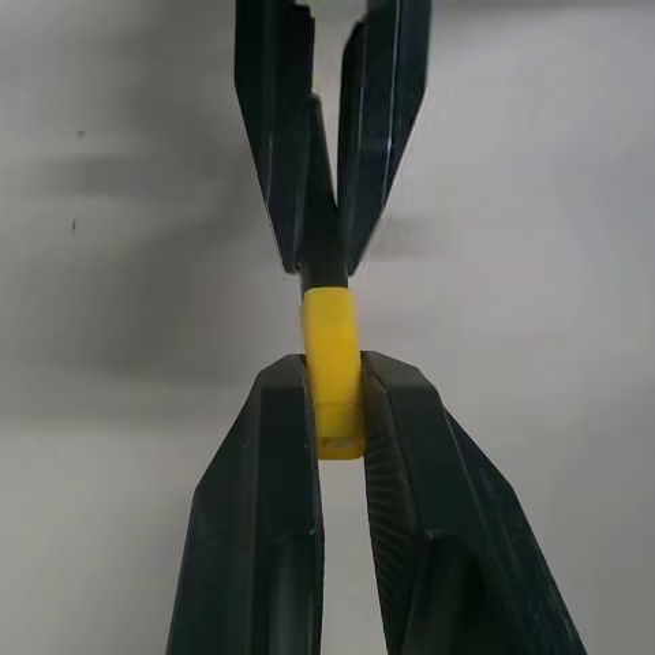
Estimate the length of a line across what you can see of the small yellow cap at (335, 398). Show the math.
Actual size ≈ 3.2 cm
Endpoints: (327, 286), (340, 459)
Apparent size = √((340 - 327)² + (459 - 286)²) = 173 px
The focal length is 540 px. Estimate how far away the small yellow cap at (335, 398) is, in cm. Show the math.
Depth = focal length · actual size / apparent size = 540 · 3.2 / 173 = 10.0 cm
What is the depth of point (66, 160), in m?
0.179
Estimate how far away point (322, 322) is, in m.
0.097
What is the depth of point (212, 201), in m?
0.171
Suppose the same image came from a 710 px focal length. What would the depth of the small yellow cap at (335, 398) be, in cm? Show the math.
Depth = focal length · actual size / apparent size = 710 · 3.2 / 173 = 13.1 cm
